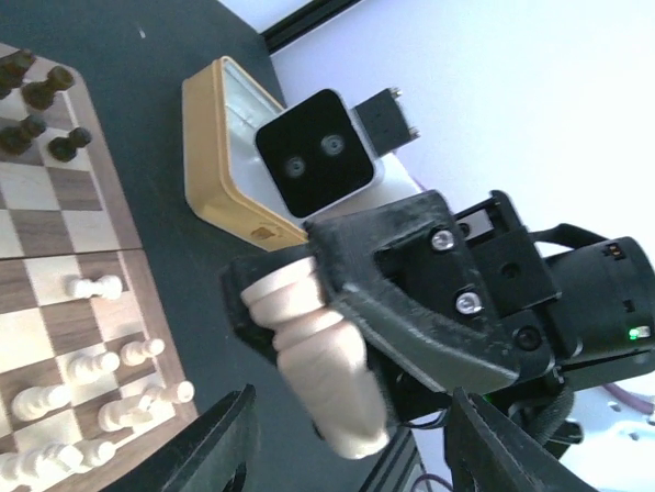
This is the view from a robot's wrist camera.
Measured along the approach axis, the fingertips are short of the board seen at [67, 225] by 17.9 centimetres.
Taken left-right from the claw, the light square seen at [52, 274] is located 18.0 centimetres left.
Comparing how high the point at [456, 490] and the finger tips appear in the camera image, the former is lower.
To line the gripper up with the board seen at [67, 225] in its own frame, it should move 18.3 centimetres left and 2.2 centimetres down.
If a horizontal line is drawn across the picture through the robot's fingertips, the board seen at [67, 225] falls above it.
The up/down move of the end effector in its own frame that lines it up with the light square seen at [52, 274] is 4.1 centimetres down.
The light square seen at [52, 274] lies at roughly 25.0 centimetres from the camera.
